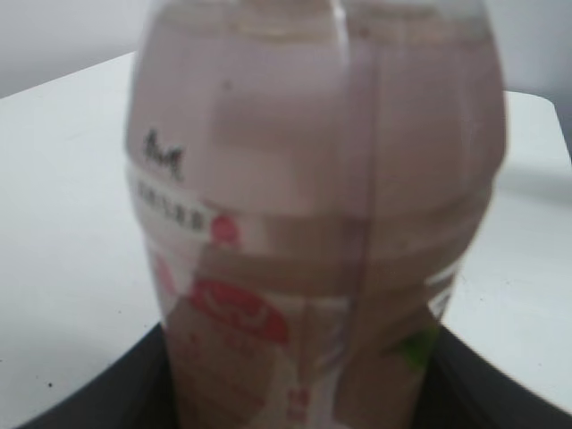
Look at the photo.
the surface at [544, 180] compared to the surface at [22, 218], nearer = the surface at [22, 218]
lens-to-surface at [59, 189] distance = 283 mm
the surface at [103, 356]-to-surface at [508, 290] depth gap = 39 mm
depth of the surface at [78, 15] = 462 mm
the surface at [33, 279] depth from viewpoint = 224 mm
spatial distance the surface at [33, 279] to the surface at [508, 290] = 244 mm
